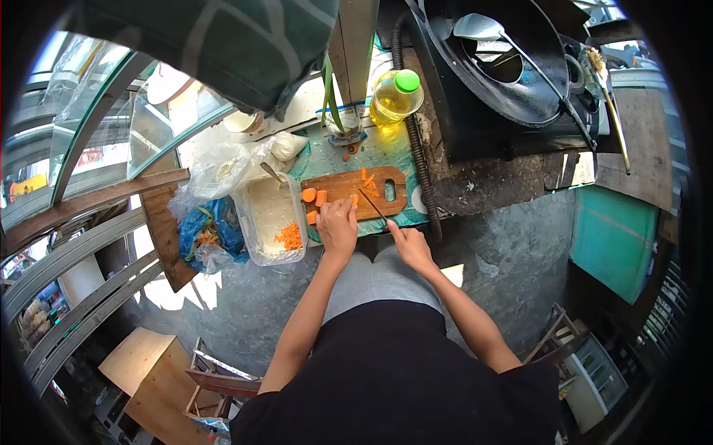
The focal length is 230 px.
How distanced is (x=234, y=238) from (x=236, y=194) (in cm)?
11.8

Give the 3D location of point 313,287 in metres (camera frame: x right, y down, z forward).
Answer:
(-0.061, 0.106, 0.403)

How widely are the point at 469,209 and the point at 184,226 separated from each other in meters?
0.714

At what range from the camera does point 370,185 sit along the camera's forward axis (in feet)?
1.635

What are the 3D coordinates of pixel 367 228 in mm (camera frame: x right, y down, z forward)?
(48, -3, 545)

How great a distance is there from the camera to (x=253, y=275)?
58.00 inches

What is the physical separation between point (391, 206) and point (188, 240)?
1.687 ft

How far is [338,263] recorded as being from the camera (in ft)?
1.352

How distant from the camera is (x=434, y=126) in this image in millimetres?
453

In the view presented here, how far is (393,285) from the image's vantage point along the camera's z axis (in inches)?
18.19

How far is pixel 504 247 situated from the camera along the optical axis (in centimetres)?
134.0

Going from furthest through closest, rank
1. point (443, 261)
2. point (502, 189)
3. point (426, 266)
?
1. point (443, 261)
2. point (502, 189)
3. point (426, 266)

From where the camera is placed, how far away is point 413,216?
0.529 meters

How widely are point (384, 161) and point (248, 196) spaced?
326 mm

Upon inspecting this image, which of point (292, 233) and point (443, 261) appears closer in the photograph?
point (292, 233)

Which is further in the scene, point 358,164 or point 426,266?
point 358,164

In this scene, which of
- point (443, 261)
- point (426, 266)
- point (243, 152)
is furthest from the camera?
point (443, 261)

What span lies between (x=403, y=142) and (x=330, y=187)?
195 mm

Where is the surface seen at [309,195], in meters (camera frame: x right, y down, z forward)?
(-0.082, -0.074, 0.485)

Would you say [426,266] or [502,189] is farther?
[502,189]

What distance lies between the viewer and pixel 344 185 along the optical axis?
50.2 cm

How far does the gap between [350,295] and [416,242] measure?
0.174 metres

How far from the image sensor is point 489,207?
0.507 m
